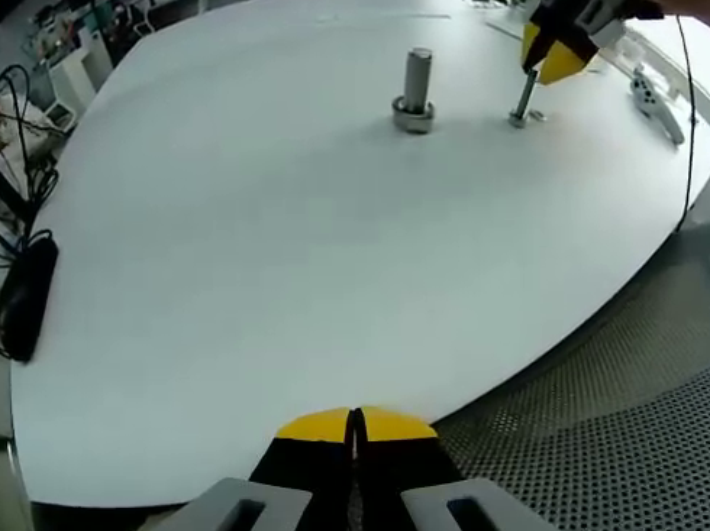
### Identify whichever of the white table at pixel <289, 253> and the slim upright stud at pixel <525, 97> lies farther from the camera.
the slim upright stud

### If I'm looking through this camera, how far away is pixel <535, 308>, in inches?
approx. 6.1 in

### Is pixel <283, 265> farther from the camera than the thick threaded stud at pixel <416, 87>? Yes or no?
no

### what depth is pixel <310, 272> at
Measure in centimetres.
approx. 16.9 cm

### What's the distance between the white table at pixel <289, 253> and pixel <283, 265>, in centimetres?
approx. 0.8 cm

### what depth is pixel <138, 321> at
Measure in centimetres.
approx. 15.4 cm

